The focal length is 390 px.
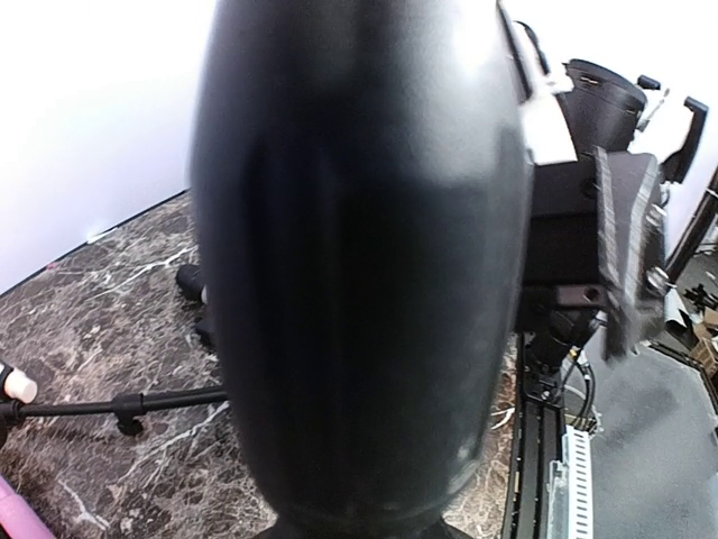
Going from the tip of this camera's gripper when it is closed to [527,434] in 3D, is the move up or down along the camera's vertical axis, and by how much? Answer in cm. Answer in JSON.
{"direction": "down", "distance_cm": 15.8}

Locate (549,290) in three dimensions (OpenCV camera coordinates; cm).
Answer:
(8.3, 0.8, 14.6)

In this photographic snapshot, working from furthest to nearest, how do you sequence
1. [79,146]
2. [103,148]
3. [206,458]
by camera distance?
[103,148] > [79,146] > [206,458]

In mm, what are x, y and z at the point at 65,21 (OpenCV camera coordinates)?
(-395, -347, 353)

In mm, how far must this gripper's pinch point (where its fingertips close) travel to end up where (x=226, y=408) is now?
336

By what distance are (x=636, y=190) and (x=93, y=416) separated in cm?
46.0

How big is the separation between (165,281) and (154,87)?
36.4 centimetres

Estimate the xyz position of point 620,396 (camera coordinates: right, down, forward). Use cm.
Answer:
(46.2, 21.4, 51.8)

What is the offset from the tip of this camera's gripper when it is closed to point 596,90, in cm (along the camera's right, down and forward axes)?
(13.1, -15.1, 7.0)

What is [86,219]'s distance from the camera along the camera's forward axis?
55.6 cm

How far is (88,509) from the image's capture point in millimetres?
245

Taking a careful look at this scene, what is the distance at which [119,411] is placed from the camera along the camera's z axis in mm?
304

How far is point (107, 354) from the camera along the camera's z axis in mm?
392

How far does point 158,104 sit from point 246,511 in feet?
2.21

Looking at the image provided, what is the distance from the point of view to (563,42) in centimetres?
50.3

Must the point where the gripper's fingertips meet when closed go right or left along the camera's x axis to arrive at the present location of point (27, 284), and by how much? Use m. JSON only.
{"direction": "left", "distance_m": 0.480}

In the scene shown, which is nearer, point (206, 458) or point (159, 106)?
point (206, 458)

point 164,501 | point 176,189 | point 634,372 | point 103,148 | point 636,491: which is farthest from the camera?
point 176,189

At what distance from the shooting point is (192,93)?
0.69 m

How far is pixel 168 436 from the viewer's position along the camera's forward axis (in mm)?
337

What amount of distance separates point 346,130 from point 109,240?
66.5 cm

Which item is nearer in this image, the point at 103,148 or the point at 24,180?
the point at 24,180

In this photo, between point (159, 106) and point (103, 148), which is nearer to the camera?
point (103, 148)

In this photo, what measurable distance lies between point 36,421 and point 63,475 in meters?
0.07

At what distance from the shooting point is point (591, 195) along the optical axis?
12.2cm

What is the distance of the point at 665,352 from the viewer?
664 mm

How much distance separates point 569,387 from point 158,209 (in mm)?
793
